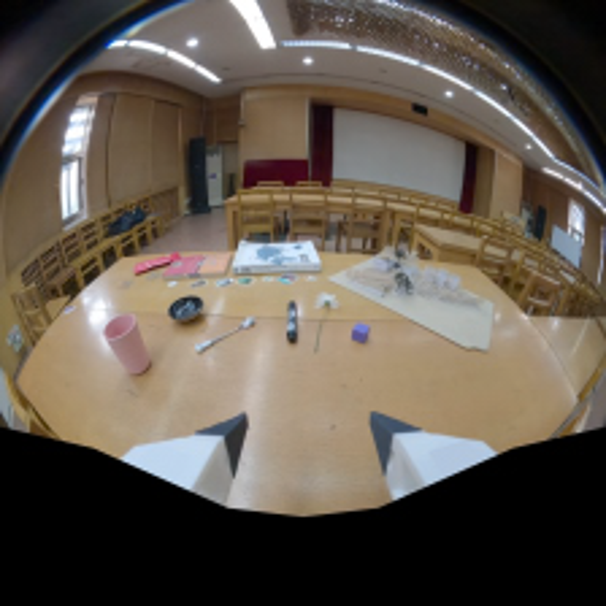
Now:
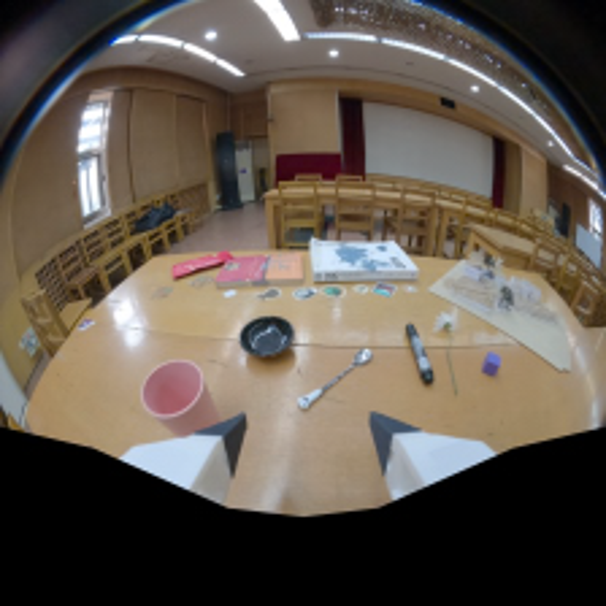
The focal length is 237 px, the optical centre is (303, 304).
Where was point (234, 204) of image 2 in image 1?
[202, 208]
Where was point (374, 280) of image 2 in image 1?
[281, 271]
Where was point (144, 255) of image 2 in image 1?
[116, 257]
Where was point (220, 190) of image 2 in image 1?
[190, 195]
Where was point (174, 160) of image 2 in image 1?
[148, 165]
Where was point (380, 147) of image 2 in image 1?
[347, 153]
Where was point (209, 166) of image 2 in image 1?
[181, 171]
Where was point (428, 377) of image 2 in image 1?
[291, 337]
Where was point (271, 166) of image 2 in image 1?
[240, 171]
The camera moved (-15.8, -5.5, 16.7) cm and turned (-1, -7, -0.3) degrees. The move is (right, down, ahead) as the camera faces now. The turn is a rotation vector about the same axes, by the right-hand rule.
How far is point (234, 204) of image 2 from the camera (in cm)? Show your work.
In image 1: (202, 208)
Lens distortion: too large to triangulate
Estimated depth ≈ 547.2 cm
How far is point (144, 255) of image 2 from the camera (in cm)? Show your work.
In image 1: (116, 257)
Lens distortion: too large to triangulate
Estimated depth ≈ 269.9 cm
